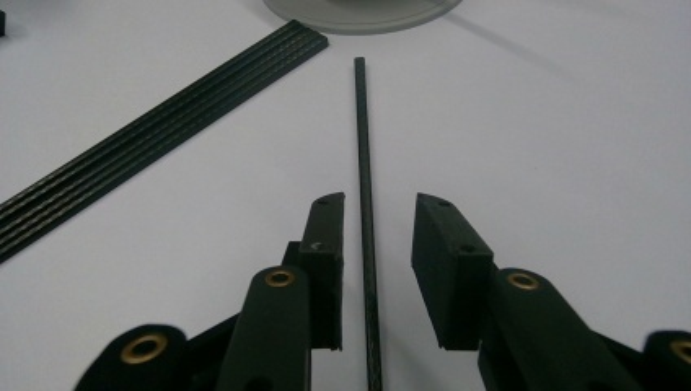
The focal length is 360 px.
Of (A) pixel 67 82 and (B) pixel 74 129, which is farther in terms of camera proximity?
(A) pixel 67 82

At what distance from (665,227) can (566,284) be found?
2.04 inches

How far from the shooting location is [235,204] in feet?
0.538

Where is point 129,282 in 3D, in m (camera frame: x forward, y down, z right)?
(0.147, 0.037, -0.090)

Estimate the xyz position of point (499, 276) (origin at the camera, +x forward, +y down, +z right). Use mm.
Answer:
(70, 16, 31)

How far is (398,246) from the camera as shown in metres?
0.148

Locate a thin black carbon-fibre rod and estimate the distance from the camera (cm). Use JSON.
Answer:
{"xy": [364, 163], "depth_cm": 16.9}

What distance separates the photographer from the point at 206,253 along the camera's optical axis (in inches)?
5.99

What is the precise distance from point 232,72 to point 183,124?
0.044 metres

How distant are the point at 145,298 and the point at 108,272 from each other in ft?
0.076

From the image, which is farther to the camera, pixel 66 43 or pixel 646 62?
pixel 66 43

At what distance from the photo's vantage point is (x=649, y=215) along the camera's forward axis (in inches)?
5.81

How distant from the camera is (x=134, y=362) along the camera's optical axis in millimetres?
53

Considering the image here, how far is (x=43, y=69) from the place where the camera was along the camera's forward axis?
0.228 meters

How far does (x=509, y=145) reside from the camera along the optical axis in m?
0.172

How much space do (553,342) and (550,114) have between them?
160mm

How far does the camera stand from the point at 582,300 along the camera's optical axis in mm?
132

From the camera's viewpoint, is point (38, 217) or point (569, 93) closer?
point (38, 217)
